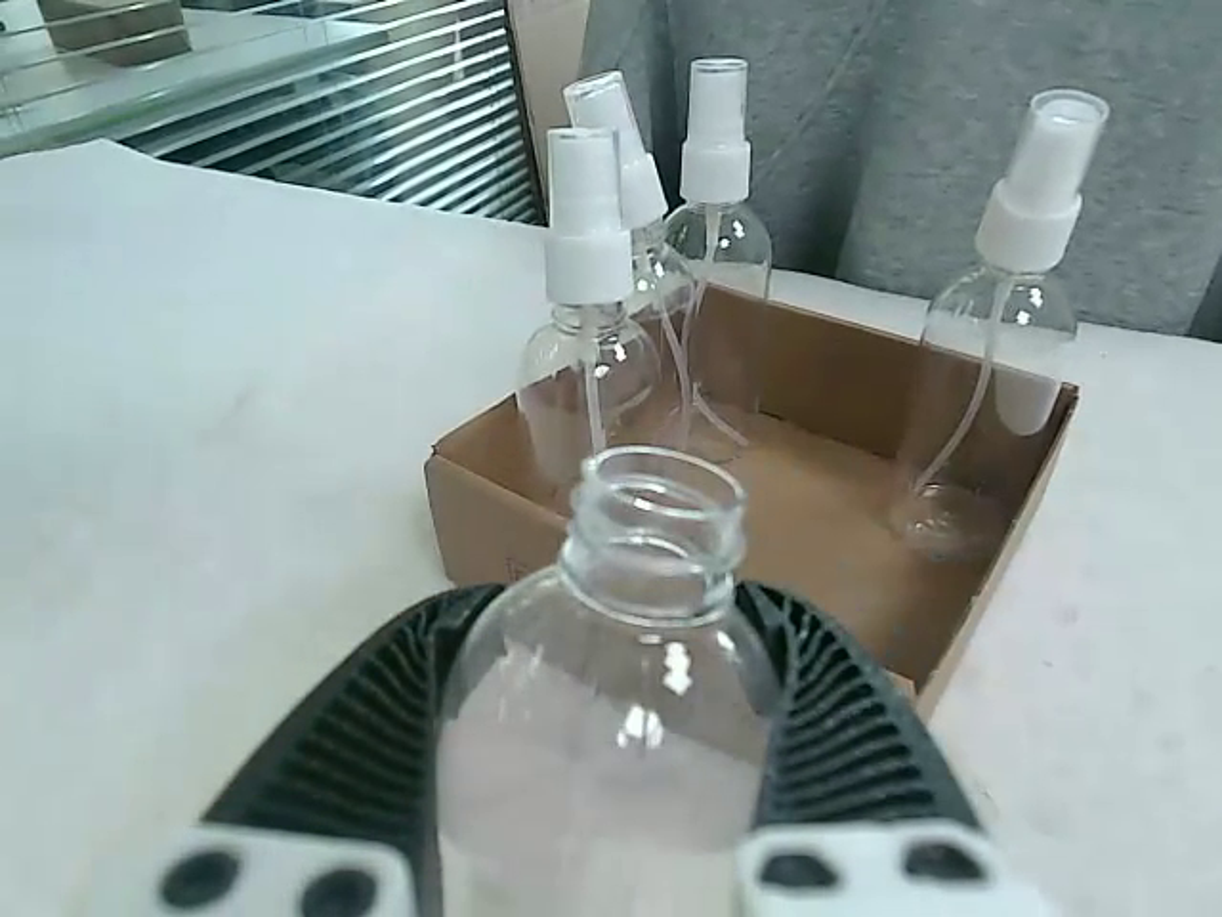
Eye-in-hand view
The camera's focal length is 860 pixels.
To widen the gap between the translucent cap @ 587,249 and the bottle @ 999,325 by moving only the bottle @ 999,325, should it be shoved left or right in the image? right
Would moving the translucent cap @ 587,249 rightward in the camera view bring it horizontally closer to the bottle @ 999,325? yes
